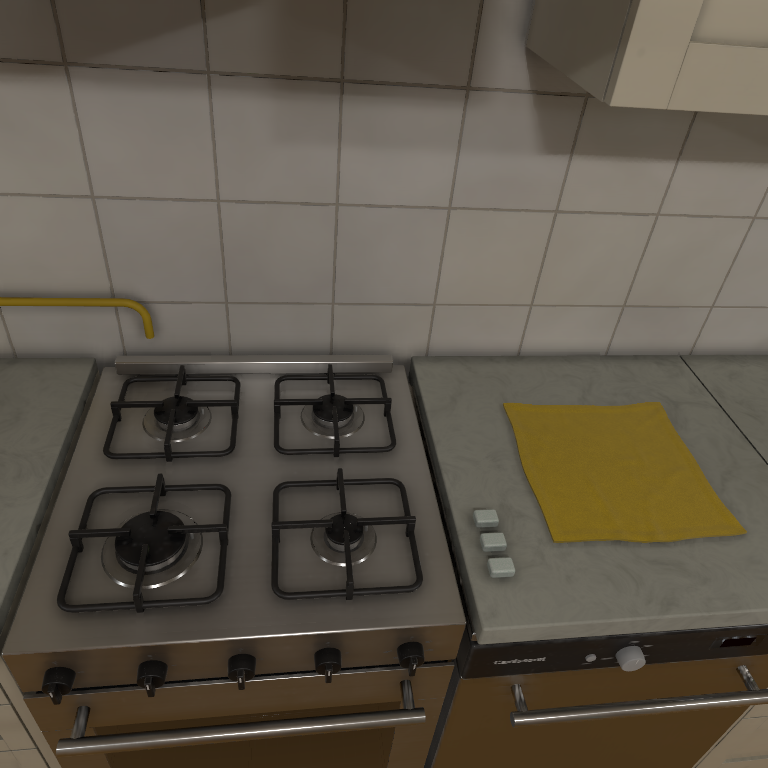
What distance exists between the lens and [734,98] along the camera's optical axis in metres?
0.734

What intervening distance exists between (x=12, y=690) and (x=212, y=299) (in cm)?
68.5

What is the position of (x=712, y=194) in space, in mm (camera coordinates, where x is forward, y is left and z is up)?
(1179, -608, 351)

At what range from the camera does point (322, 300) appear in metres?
1.219

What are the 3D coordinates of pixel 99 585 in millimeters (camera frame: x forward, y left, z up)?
(878, 392, -278)

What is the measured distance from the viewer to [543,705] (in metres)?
1.082

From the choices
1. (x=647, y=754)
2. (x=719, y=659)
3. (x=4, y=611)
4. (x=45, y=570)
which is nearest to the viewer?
(x=4, y=611)

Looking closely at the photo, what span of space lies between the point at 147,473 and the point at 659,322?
41.65 inches

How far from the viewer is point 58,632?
2.692 feet

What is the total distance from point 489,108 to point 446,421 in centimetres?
53.7

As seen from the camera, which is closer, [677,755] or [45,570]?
[45,570]

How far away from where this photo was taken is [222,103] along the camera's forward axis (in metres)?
0.979

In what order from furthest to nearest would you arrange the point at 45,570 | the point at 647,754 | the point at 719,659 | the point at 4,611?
the point at 647,754 > the point at 719,659 > the point at 45,570 > the point at 4,611

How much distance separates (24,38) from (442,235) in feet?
2.302

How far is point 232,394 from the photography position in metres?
1.216

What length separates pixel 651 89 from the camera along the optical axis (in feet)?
2.348

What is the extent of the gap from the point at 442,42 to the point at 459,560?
30.85 inches

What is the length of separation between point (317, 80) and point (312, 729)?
0.948 meters

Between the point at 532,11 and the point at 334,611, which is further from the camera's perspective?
the point at 532,11

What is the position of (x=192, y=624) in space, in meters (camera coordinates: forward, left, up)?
(0.845, 0.254, -0.319)

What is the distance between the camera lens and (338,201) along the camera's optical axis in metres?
1.100

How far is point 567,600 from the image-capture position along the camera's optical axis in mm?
897

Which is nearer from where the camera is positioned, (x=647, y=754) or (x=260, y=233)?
(x=260, y=233)
